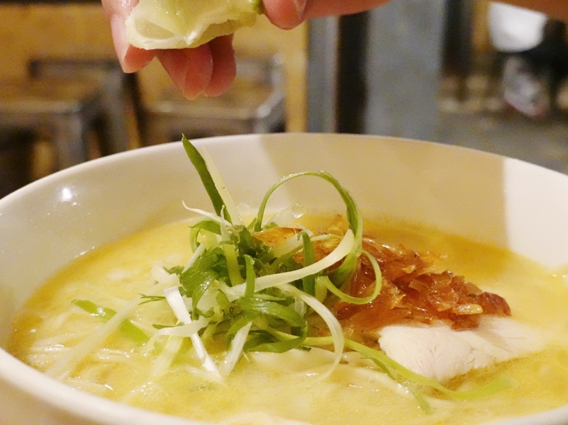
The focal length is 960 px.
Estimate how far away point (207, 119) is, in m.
2.160
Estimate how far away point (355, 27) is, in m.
1.904
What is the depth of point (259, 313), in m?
0.778
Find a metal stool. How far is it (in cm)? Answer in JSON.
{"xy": [223, 110], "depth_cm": 218.0}
